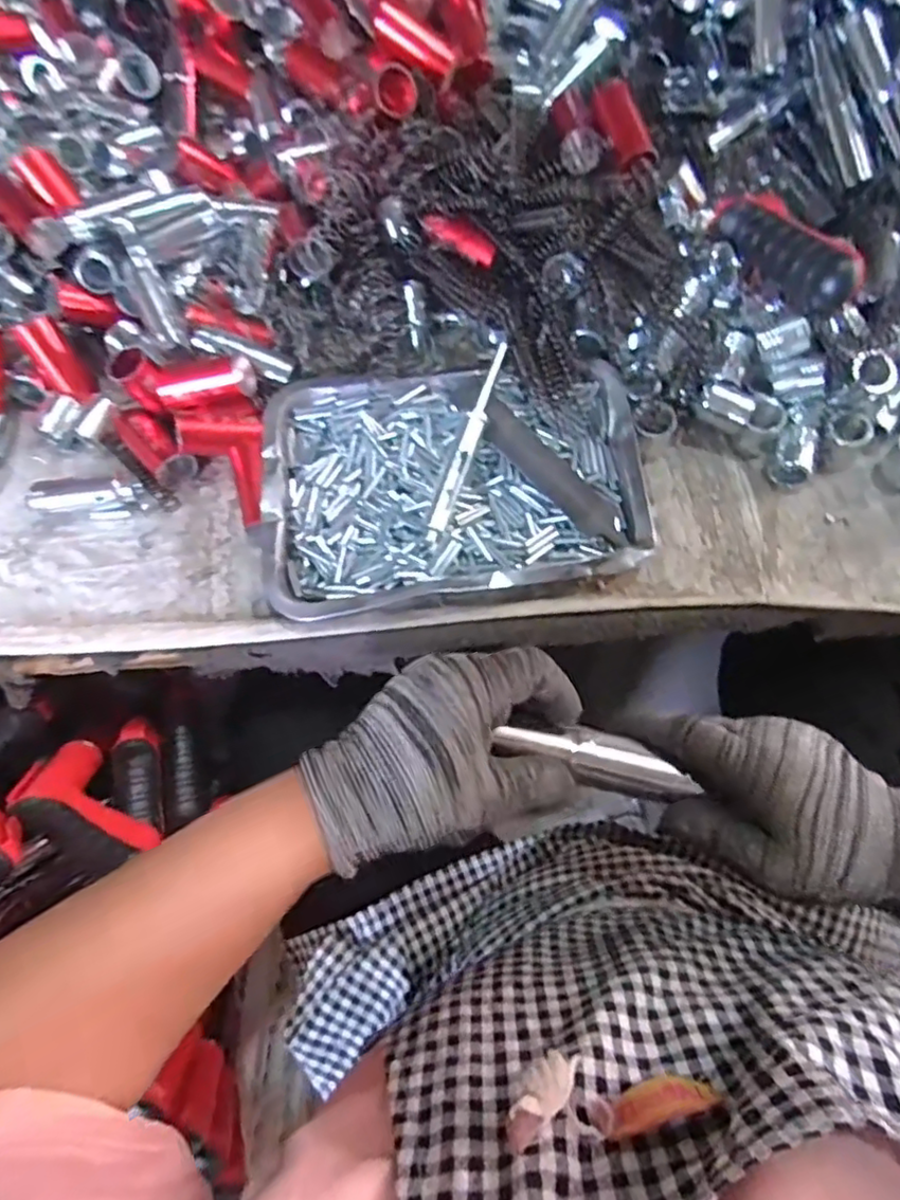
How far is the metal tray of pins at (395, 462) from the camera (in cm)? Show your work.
Edge pixels: (260, 509), (639, 462)
Actual span ≈ 26.6 cm
Span in pixels = √((639 − 260)² + (509 − 462)²) = 382 px
Focal length ≈ 650 px
Depth = focal length × actual span / span in pixels = 650 × 26.6 / 382 = 45.3 cm
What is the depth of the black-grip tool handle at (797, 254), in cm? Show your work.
Edge pixels: (714, 207), (857, 296)
Actual span ≈ 11.2 cm
Span in pixels = √((857 − 714)² + (296 − 207)²) = 168 px
Depth = focal length × actual span / span in pixels = 650 × 11.2 / 168 = 43.3 cm
